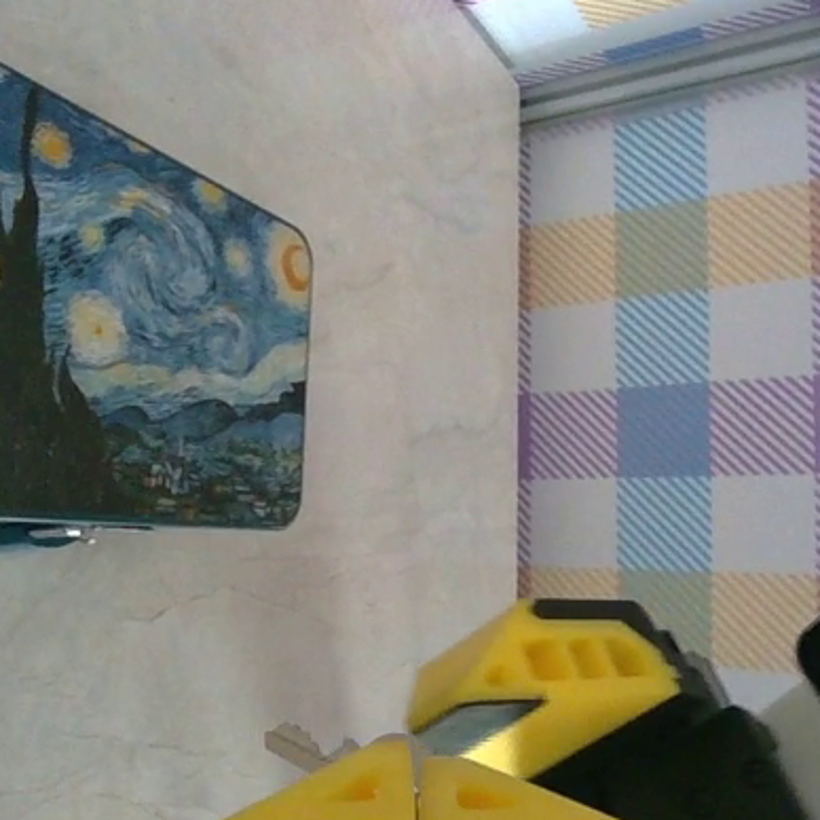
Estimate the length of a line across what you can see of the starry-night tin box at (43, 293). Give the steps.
Actual span: about 12.5 cm
Endpoints: (24, 517), (60, 98)
Apparent span = sqrt((60 - 24)^2 + (517 - 98)^2) = 421 px
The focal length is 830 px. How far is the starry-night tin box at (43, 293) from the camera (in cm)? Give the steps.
Distance = focal length * actual span / apparent span = 830 * 12.5 / 421 = 24.6 cm
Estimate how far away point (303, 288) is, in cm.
35.4
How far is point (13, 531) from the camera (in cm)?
29.7
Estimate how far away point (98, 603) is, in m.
0.352
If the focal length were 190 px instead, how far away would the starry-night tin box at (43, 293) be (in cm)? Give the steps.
Distance = focal length * actual span / apparent span = 190 * 12.5 / 421 = 5.6 cm
